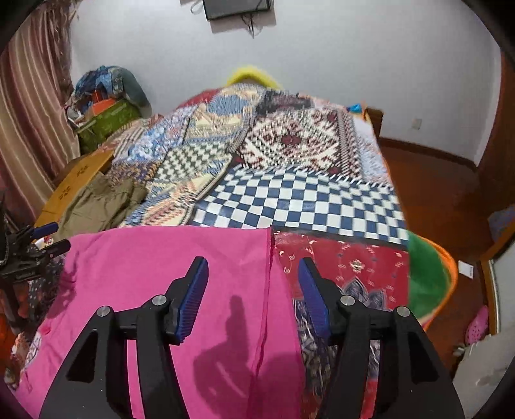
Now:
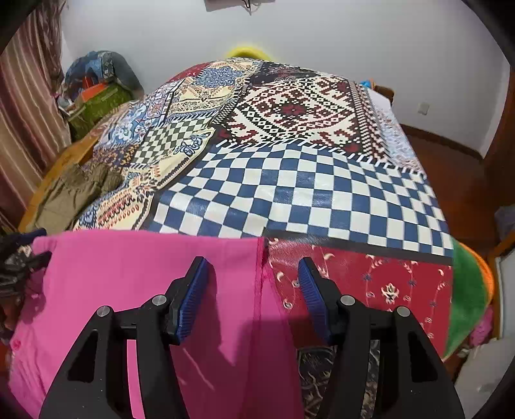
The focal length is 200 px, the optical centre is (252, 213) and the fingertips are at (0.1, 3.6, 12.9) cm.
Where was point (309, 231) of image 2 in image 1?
[299, 226]
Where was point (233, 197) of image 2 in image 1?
[249, 205]
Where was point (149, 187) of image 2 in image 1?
[189, 198]
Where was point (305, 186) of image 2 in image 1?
[298, 198]
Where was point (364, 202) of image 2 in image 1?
[337, 208]
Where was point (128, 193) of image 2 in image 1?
[172, 202]
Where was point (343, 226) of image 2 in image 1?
[322, 223]
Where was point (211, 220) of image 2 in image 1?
[235, 220]
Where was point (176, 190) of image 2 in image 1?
[209, 201]
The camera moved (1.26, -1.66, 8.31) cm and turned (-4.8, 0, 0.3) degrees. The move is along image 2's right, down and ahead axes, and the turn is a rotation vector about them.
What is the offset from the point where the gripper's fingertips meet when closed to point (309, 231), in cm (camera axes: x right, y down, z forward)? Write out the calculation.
In image 1: (299, 226)
Lens distortion: small
With the camera's turn undone = (299, 226) rotated by (4.8, 0, -0.3) degrees = (299, 209)
Shift in y = 209 - 231 = -22 px
Pixels from centre = 209 - 213 = -4 px
Depth = (focal length × move down - pixels from centre × move ahead) / shift = (200 × (-1.66) - (-4) × 8.31) / (-22) = (-332 - (-33.24)) / (-22) = -298.76 / (-22) = 13.6 cm
Right of the camera = (x - centre x) × depth / focal length = (309 - 252) × 13.6 / 200 = 3.9 cm
Down from the camera = (y - centre y) × depth / focal length = (231 - 213) × 13.6 / 200 = 1.2 cm
From the fingertips = (right, down, depth) - fingertips = (3.9, 1.2, 13.6) - (0.1, 3.6, 12.9) = (3.8, -2.4, 0.7) cm
Would closing now pinch that exact spot? no
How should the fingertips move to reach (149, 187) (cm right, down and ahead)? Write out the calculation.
In image 1: (189, 198)
Lens distortion: too large to triangulate
Depth by eye ≈ 17.1 cm
Right of the camera ≈ -9.8 cm
Down from the camera ≈ -2.6 cm
From the fingertips = (right, down, depth) - fingertips = (-9.8, -2.6, 17.1) - (0.1, 3.6, 12.9) = (-9.9, -6.2, 4.2) cm
Would closing now pinch that exact spot? no
